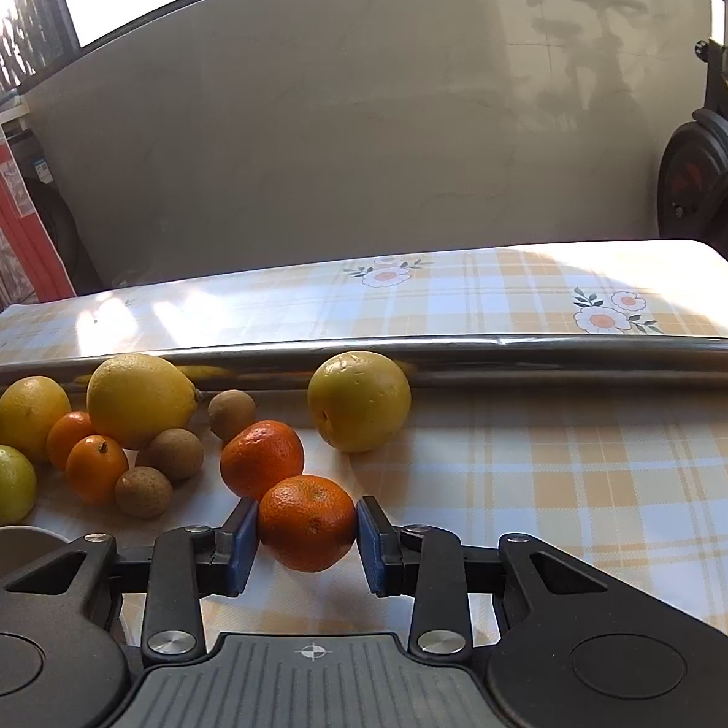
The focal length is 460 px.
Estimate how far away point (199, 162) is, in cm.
130.6
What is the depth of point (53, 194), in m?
1.392
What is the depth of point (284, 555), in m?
0.129
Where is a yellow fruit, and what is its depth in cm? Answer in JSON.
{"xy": [34, 402], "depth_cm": 25.2}
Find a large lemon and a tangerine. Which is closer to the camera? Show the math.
Large lemon: pixel (139, 397), depth ≈ 23.0 cm
Tangerine: pixel (306, 516), depth ≈ 12.7 cm
Depths: 12.7 < 23.0
Closer to the camera: tangerine
